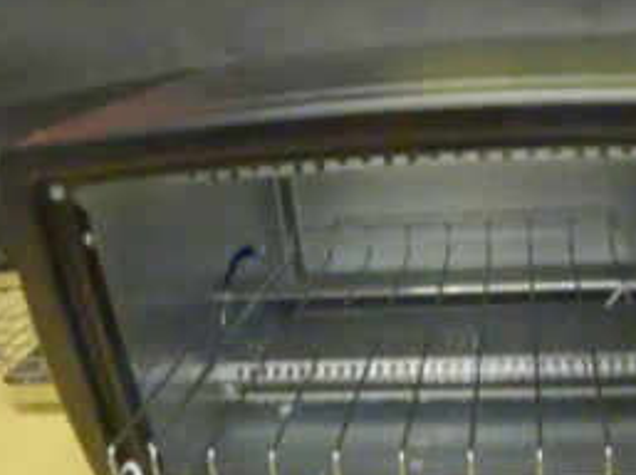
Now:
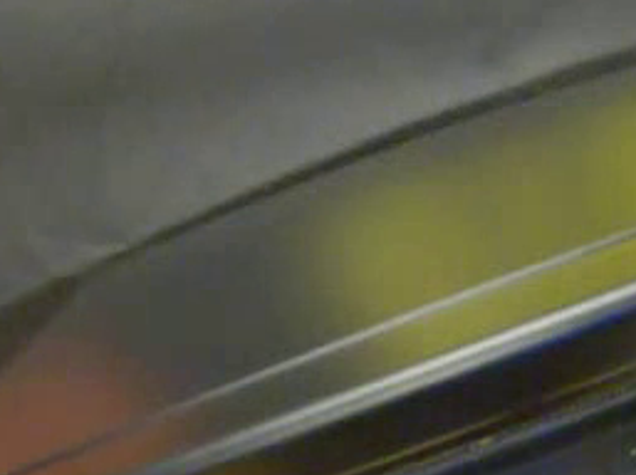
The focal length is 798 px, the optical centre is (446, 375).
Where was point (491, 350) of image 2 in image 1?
[417, 108]
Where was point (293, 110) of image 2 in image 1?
[419, 2]
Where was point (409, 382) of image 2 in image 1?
[374, 112]
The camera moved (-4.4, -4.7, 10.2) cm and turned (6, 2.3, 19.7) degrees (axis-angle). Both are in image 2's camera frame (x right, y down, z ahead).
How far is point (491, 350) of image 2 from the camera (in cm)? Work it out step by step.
Same point in image 1: (417, 108)
Lens distortion: too large to triangulate
Estimated depth ≈ 10.2 cm
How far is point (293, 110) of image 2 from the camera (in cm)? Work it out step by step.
Same point in image 1: (419, 2)
Lens distortion: too large to triangulate
Estimated depth ≈ 45.3 cm
